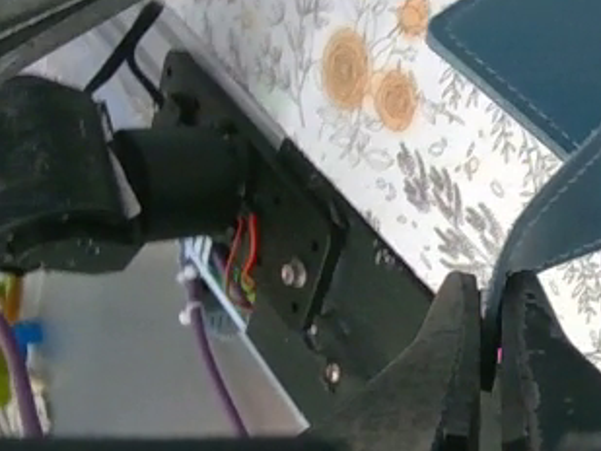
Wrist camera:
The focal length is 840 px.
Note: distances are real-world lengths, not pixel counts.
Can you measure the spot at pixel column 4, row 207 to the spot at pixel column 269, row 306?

~148 mm.

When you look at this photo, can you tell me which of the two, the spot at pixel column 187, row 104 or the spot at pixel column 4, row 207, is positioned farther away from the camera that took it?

The spot at pixel column 187, row 104.

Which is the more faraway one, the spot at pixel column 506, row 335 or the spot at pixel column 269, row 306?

The spot at pixel column 269, row 306.

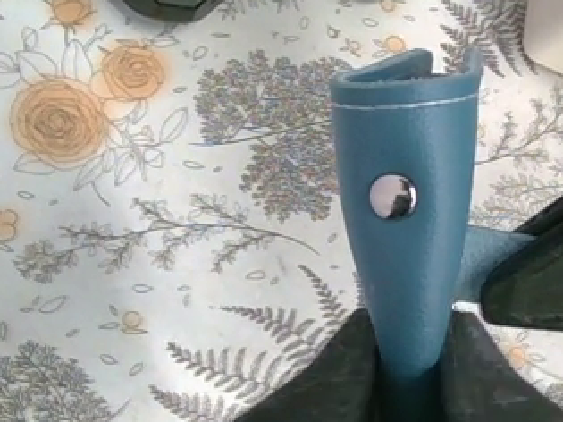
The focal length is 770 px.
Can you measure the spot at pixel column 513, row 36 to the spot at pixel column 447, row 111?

~380 mm.

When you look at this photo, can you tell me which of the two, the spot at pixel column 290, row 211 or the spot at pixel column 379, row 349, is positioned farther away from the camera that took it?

The spot at pixel column 290, row 211.

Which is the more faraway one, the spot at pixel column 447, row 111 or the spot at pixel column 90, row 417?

The spot at pixel column 90, row 417.

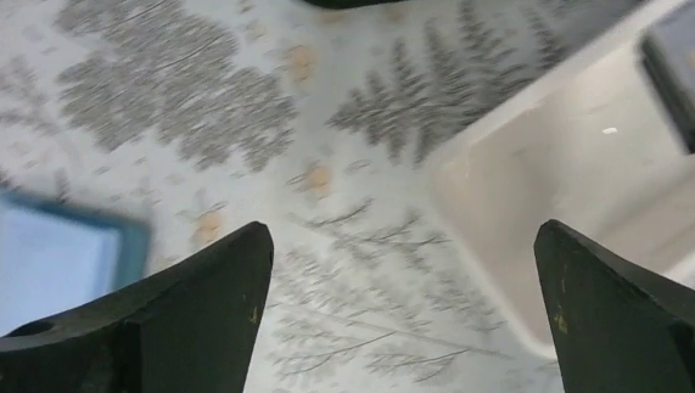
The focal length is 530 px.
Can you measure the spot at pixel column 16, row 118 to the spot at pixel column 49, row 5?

~60 mm.

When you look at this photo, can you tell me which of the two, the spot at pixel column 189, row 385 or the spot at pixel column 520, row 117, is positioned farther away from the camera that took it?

The spot at pixel column 520, row 117.

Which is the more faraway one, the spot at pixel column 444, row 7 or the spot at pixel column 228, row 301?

The spot at pixel column 444, row 7.

